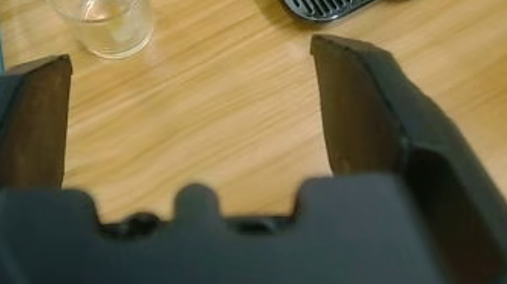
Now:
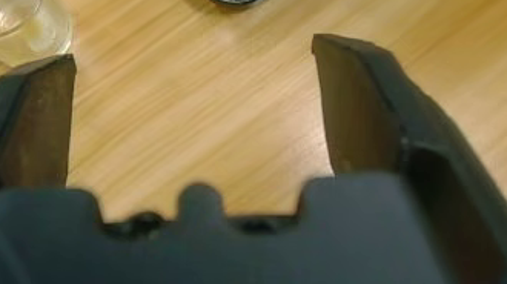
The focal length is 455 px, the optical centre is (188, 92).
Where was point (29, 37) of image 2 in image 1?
[114, 28]
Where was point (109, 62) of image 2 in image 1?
[182, 62]
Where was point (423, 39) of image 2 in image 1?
[497, 80]
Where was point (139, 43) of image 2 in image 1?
[214, 47]
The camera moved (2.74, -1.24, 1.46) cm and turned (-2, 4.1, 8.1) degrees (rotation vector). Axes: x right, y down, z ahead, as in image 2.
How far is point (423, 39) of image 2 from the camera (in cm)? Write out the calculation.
In image 1: (497, 80)
Lens distortion: small
With the camera's turn undone = (497, 80) rotated by (2, -4.1, -8.1) degrees = (447, 26)
Parallax in x = 447 - 423 = 24 px
Pixels from centre = 447 - 188 = 259 px
Depth = (focal length * move right - pixels from centre * move ahead) / parallax = (455 * 2.74 - 259 * 1.46) / 24 = (1246.7 - 378.14) / 24 = 868.56 / 24 = 36.2 cm
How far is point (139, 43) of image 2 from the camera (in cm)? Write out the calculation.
In image 1: (214, 47)
Lens distortion: small
With the camera's turn undone = (214, 47) rotated by (2, -4.1, -8.1) degrees = (174, 30)
Parallax in x = 174 - 139 = 35 px
Pixels from centre = 174 - 188 = -14 px
Depth = (focal length * move right - pixels from centre * move ahead) / parallax = (455 * 2.74 - (-14) * 1.46) / 35 = (1246.7 - (-20.44)) / 35 = 1267.14 / 35 = 36.2 cm
